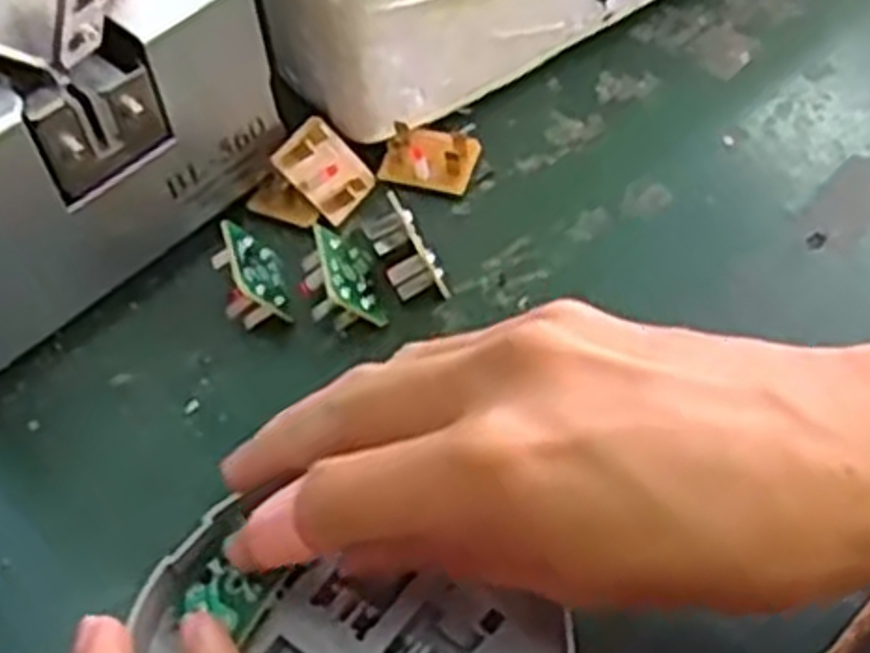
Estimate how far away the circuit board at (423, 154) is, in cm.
38.8
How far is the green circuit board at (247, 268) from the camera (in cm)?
35.4
